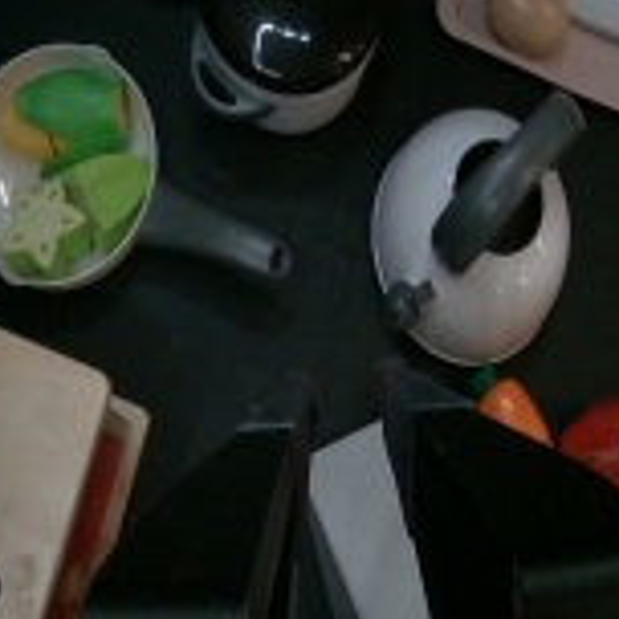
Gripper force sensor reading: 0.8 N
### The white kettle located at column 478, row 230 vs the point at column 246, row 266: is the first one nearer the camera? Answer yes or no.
yes

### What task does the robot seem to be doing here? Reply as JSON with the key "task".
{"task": "handling toy kitchen items on a dark surface"}

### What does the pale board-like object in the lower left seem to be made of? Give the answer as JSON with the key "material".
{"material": "wood"}

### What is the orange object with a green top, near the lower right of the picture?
A toy carrot

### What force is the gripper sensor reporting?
0.8 N

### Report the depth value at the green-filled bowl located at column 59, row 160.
about 37.8 centimetres

